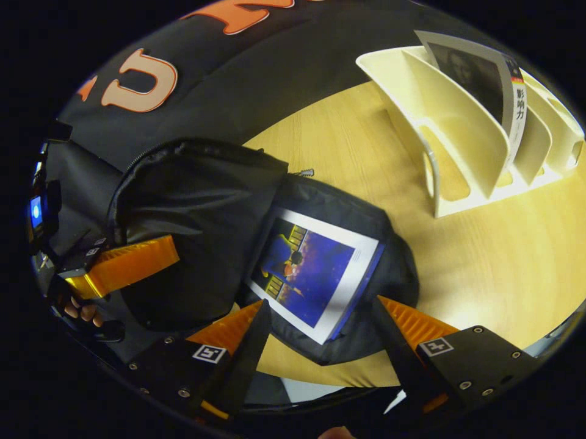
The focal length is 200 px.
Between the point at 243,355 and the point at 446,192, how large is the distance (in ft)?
0.95

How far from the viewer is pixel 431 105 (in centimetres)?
22.2

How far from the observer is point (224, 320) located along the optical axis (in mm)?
108

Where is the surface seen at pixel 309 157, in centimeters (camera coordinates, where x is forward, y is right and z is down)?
(41.5, 3.3, -15.7)

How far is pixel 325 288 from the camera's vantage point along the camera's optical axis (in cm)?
22.4

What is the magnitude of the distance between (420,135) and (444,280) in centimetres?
18.3

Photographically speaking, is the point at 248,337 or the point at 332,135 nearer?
the point at 248,337

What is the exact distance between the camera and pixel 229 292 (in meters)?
0.26

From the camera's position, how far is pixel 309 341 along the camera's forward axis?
0.700 ft

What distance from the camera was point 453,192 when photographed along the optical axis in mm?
194

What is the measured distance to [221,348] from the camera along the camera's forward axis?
68 millimetres

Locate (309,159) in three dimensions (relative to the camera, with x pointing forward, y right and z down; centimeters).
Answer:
(41.1, 3.4, -14.9)

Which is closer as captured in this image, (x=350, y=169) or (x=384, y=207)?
(x=384, y=207)

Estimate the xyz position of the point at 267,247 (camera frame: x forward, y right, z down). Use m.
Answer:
(0.304, -0.040, 0.049)

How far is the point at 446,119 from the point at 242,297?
0.51 metres

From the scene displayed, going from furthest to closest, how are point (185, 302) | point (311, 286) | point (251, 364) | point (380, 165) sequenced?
point (380, 165)
point (311, 286)
point (185, 302)
point (251, 364)

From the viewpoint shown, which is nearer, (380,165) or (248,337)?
(248,337)

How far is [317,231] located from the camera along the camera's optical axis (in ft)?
0.84

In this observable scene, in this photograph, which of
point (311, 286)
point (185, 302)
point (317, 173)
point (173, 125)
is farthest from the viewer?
point (173, 125)

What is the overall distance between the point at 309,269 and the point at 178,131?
2.208 ft

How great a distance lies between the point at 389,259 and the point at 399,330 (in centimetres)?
12.8

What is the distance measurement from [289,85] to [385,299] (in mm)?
593

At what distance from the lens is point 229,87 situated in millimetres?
410
